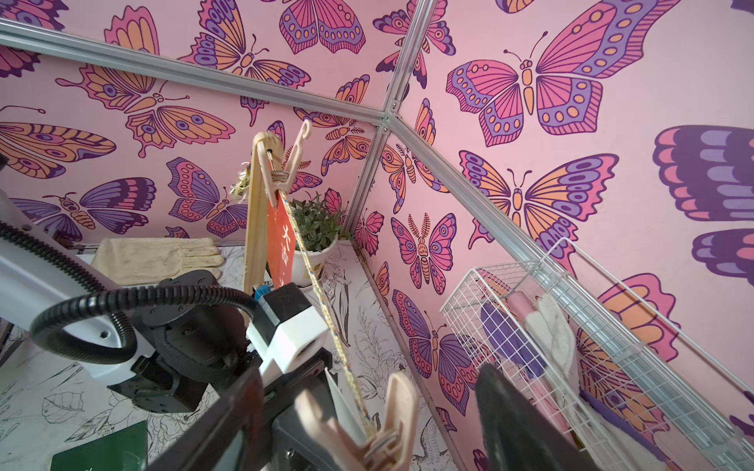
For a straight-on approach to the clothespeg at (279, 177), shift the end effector 8 cm to the left and 3 cm up.
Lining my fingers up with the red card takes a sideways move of 8 cm to the left.
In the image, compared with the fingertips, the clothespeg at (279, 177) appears higher.
